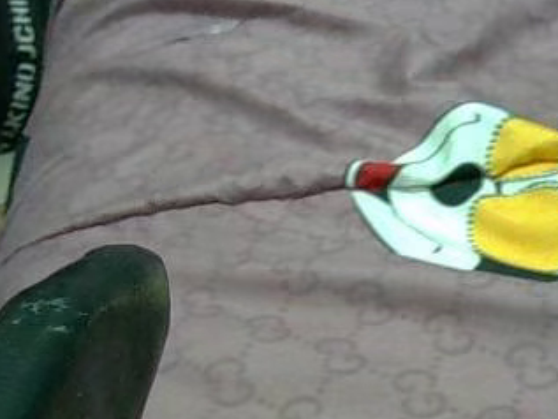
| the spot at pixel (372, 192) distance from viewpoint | 0.274 meters |
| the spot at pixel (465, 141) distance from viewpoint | 0.279 meters |
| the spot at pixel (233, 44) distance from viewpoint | 0.368 meters |
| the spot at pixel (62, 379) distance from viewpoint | 0.068 meters |
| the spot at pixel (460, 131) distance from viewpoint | 0.283 meters |
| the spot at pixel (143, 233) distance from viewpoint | 0.276 meters |
